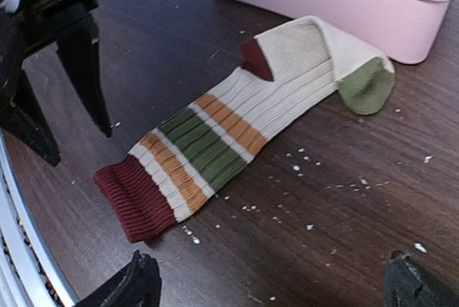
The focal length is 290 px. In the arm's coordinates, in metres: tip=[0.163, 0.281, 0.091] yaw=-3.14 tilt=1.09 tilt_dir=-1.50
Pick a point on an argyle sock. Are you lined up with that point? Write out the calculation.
Argyle sock: pixel (186, 159)
Where the gripper would land if lowered vertically: (287, 289)
Gap right in the picture: about -0.072 m
Gap up in the picture: about 0.093 m
Picture right, in the arm's axes = (cos(yaw), sin(yaw)) = (cos(-3.14), sin(-3.14)) = (-1.000, -0.002)
Picture up, in the arm's axes = (-sin(yaw), cos(yaw)) = (0.002, -1.000)
Move = gap right * picture right + gap up * picture up = -0.072 * (-1.000, -0.002) + 0.093 * (0.002, -1.000) = (0.072, -0.093) m
Target = tip + move = (0.163, 0.281) + (0.072, -0.093) = (0.235, 0.188) m
Length of the move = sqrt(0.072^2 + (-0.093)^2) = 0.118 m
Lined up (within 0.02 m)? 0.118 >= 0.02, so no
